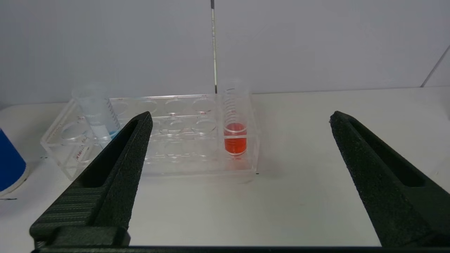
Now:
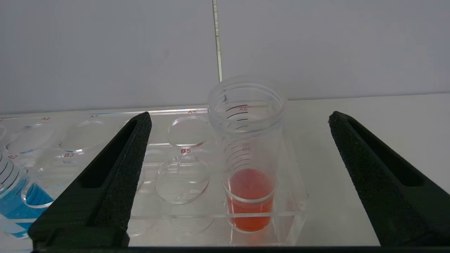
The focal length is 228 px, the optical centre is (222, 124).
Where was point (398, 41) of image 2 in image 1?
[325, 56]
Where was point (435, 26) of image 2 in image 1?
[345, 48]
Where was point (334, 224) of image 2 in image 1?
[282, 160]
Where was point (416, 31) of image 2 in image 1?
[335, 51]
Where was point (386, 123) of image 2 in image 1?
[322, 108]
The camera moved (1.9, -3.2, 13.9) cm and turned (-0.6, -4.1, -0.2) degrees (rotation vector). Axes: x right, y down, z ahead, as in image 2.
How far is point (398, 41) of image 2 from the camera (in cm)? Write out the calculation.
Same point in image 1: (325, 56)
Lens distortion: small
Without the rotation = (325, 56) rotated by (0.6, 4.1, 0.2) degrees = (346, 51)
Parallax in x = 346 - 398 = -52 px
Pixels from centre = 346 - 222 = 124 px
Depth = (focal length * move right - pixels from centre * move ahead) / parallax = (228 * 1.9 - 124 * 13.9) / (-52) = (433.2 - 1723.6) / (-52) = -1290.4 / (-52) = 24.8 cm
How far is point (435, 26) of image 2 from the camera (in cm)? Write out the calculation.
Same point in image 1: (345, 48)
Lens distortion: small
Without the rotation = (345, 48) rotated by (0.6, 4.1, 0.2) degrees = (368, 42)
Parallax in x = 368 - 435 = -67 px
Pixels from centre = 368 - 222 = 146 px
Depth = (focal length * move right - pixels from centre * move ahead) / parallax = (228 * 1.9 - 146 * 13.9) / (-67) = (433.2 - 2029.4) / (-67) = -1596.2 / (-67) = 23.8 cm
